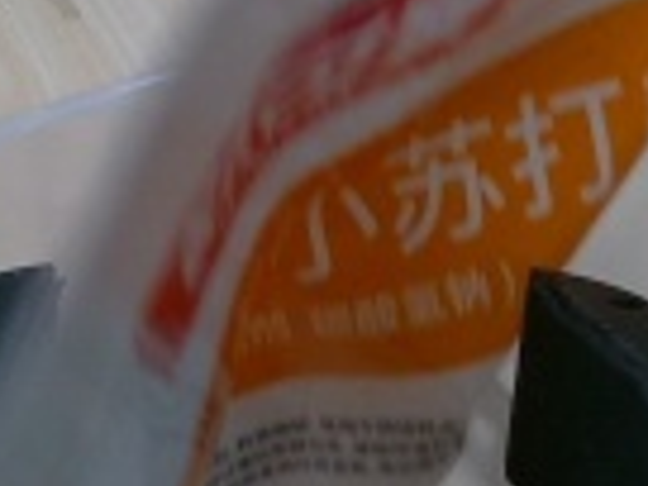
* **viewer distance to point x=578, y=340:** 9.2 centimeters
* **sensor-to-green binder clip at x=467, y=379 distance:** not in the image
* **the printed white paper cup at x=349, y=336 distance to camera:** not in view
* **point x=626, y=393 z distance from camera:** 8.4 centimeters
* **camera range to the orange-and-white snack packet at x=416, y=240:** 11.8 centimeters
